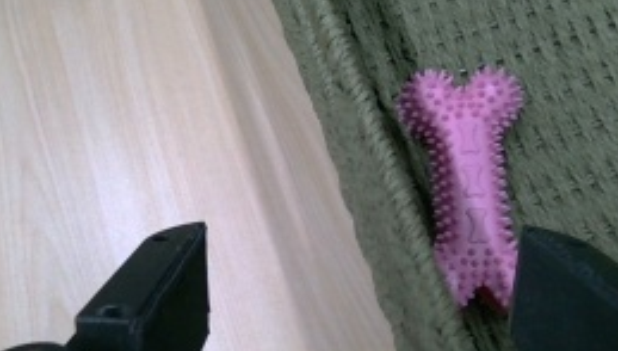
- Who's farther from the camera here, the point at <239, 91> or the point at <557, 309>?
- The point at <239, 91>.
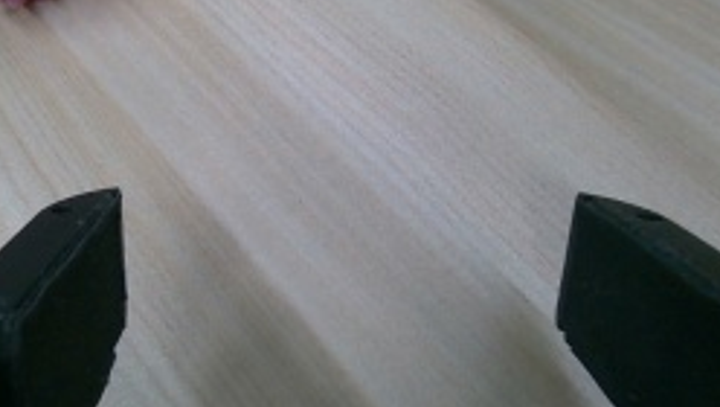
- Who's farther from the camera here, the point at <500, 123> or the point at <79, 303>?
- The point at <500, 123>.
